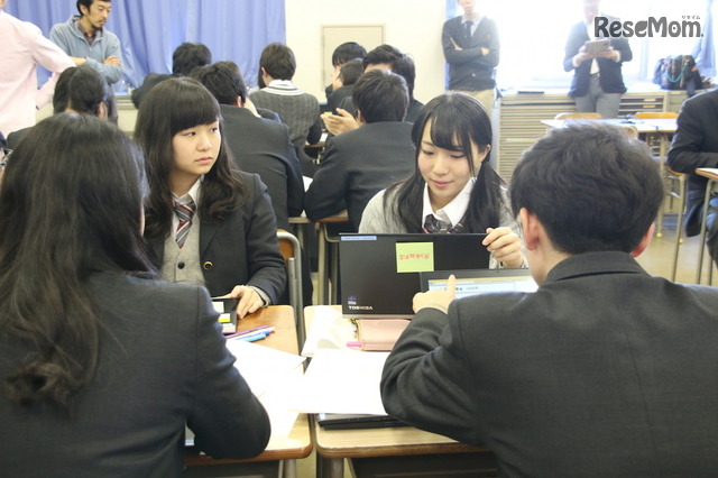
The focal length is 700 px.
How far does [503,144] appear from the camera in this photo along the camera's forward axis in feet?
22.9

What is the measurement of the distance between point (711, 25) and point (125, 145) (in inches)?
293

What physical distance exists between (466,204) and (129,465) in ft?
4.38

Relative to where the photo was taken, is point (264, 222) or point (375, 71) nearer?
point (264, 222)

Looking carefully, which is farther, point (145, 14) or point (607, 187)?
point (145, 14)

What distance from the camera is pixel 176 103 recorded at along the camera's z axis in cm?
204

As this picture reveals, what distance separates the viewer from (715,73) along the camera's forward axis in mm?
7105

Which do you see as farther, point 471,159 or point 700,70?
point 700,70

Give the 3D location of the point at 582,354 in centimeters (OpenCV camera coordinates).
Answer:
(33, 17, 103)

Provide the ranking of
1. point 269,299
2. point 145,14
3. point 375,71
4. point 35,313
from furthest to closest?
point 145,14, point 375,71, point 269,299, point 35,313

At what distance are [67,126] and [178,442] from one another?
0.55 m

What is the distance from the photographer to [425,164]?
6.91 feet

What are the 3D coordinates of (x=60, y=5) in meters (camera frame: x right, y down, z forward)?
(-2.79, -2.18, 6.49)

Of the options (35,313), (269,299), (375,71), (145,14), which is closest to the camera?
(35,313)

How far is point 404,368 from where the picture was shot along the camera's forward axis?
4.12ft

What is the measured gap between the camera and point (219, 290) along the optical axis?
2.20m

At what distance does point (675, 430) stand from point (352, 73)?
4262mm

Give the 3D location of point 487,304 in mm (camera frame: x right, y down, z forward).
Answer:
(200, 102, 1085)

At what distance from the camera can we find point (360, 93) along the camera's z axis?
10.8ft

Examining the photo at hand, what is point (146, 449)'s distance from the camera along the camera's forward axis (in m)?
1.07

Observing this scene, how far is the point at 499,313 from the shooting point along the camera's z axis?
3.50 ft

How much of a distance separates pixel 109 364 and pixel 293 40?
6.38 meters

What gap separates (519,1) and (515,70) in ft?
2.29
